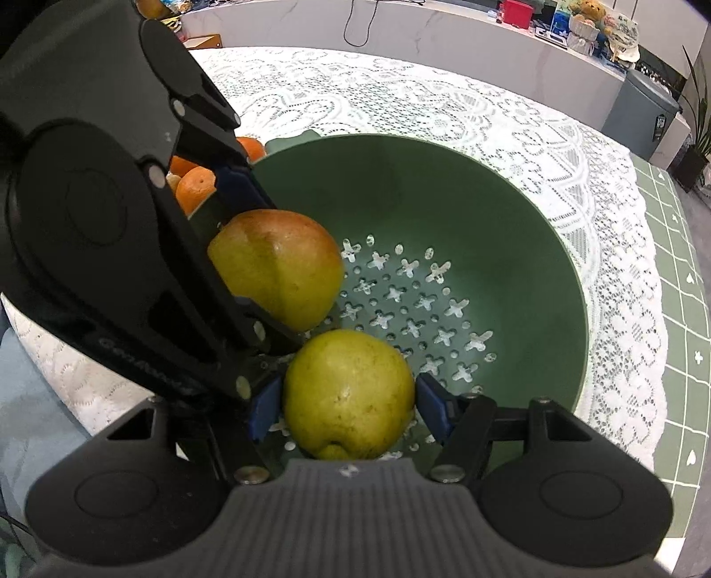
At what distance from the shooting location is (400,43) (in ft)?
3.835

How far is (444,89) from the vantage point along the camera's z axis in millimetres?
365

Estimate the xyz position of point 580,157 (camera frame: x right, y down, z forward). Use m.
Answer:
(0.278, -0.172, 0.306)

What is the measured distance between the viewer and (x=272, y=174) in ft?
0.585

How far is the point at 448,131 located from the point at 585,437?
33.4cm

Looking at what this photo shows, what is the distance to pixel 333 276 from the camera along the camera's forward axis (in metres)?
0.158

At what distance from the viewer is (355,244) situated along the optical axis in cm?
23.2

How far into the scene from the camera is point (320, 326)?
0.694 ft

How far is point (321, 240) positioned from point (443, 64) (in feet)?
4.949

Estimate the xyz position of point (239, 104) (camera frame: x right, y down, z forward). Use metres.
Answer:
(-0.142, -0.249, 0.357)

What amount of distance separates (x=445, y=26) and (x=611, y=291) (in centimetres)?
140.5

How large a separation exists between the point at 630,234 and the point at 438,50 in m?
1.353

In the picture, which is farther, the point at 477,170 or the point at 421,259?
the point at 421,259

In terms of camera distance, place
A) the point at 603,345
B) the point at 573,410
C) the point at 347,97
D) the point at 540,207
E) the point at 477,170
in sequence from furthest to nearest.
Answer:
the point at 347,97 → the point at 540,207 → the point at 603,345 → the point at 477,170 → the point at 573,410

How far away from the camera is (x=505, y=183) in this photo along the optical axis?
159 millimetres

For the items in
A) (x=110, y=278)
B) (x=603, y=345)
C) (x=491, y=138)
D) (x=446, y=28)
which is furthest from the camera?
(x=446, y=28)

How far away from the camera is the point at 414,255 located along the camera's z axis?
0.227 metres

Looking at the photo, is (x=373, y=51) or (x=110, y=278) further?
(x=373, y=51)

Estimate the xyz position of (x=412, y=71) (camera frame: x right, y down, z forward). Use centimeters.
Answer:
(8.8, -32.6, 39.1)

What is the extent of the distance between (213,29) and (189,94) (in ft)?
6.998

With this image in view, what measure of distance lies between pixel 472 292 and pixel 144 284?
0.623ft

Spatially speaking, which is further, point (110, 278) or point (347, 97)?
point (347, 97)

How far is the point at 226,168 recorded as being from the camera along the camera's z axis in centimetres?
14.0
